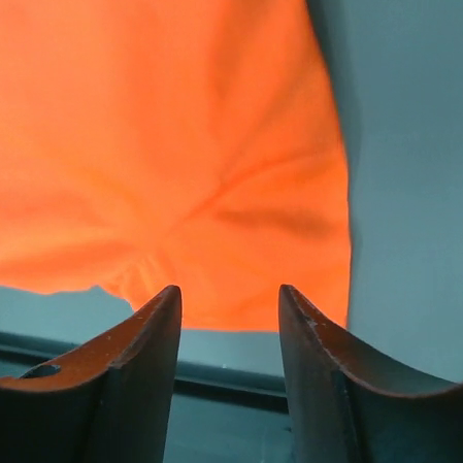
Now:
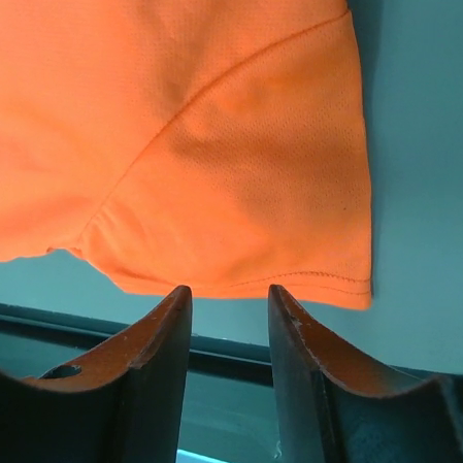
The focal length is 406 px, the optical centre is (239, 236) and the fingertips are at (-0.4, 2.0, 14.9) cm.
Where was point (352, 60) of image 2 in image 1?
[343, 169]
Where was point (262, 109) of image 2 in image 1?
[280, 195]
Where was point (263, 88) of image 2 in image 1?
[282, 182]
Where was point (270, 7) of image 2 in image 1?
[293, 134]
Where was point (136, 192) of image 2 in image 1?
[176, 244]
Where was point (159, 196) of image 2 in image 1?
[194, 248]
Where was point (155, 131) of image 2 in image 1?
[201, 201]
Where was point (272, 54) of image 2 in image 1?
[292, 161]
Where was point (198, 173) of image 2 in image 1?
[228, 234]
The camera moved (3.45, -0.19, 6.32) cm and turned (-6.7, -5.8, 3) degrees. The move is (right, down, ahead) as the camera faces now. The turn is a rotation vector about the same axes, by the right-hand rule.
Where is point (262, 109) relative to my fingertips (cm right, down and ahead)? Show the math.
Match in image 1: (280, 195)
Lens distortion: small
Corrected for the turn = (280, 195) rotated by (6.7, 5.8, -3) degrees = (320, 142)
Disparity in x = 320 - 262 = 58 px
Pixels from centre = 320 - 239 = 81 px
Depth = (focal length · move right - pixels from centre · move ahead) / disparity = (406 · 3.45 - 81 · 6.32) / 58 = (1400.7 - 511.92) / 58 = 888.78 / 58 = 15.3 cm
Right of the camera = (x - centre x) · depth / focal length = (262 - 239) · 15.3 / 406 = 0.9 cm
Down from the camera = (y - centre y) · depth / focal length = (109 - 236) · 15.3 / 406 = -4.8 cm
Offset = (right, down, depth) - fingertips = (0.9, -4.8, 15.3) - (-0.4, 2.0, 14.9) = (1.3, -6.8, 0.4) cm
If I closed now, would that point be between the fingertips? no
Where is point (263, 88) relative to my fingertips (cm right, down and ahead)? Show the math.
Match in image 1: (282, 182)
Lens distortion: small
Corrected for the turn = (282, 182) rotated by (6.7, 5.8, -3) degrees = (321, 128)
Disparity in x = 321 - 263 = 58 px
Pixels from centre = 321 - 239 = 82 px
Depth = (focal length · move right - pixels from centre · move ahead) / disparity = (406 · 3.45 - 82 · 6.32) / 58 = (1400.7 - 518.24) / 58 = 882.46 / 58 = 15.2 cm
Right of the camera = (x - centre x) · depth / focal length = (263 - 239) · 15.2 / 406 = 0.9 cm
Down from the camera = (y - centre y) · depth / focal length = (88 - 236) · 15.2 / 406 = -5.5 cm
Offset = (right, down, depth) - fingertips = (0.9, -5.5, 15.2) - (-0.4, 2.0, 14.9) = (1.3, -7.5, 0.3) cm
If I closed now, would that point be between the fingertips? no
